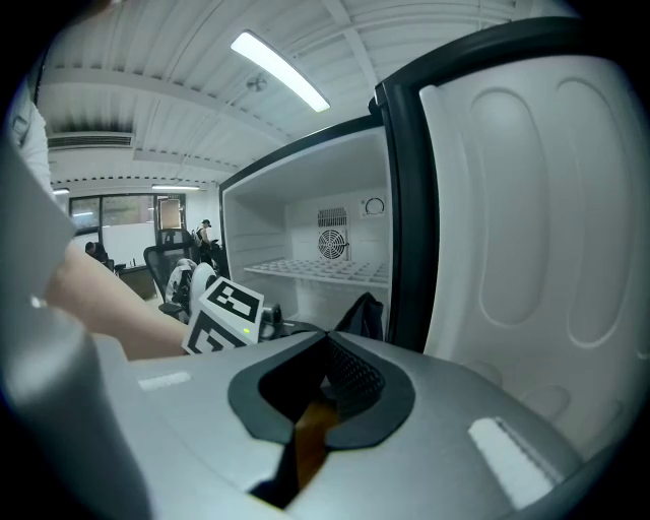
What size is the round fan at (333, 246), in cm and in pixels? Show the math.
Physical span ≈ 8.1 cm
Edge pixels: (321, 234), (341, 254)
Span in the image = √((341 - 321)² + (254 - 234)²) = 28 px
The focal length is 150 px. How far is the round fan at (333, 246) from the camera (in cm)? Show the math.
Depth = focal length · physical span / span in the image = 150 · 8.1 / 28 = 43.4 cm
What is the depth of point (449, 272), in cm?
7.9
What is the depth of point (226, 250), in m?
0.339
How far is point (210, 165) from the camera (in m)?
2.691
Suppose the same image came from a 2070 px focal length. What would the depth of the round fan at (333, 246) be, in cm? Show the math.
Depth = focal length · physical span / span in the image = 2070 · 8.1 / 28 = 598.8 cm
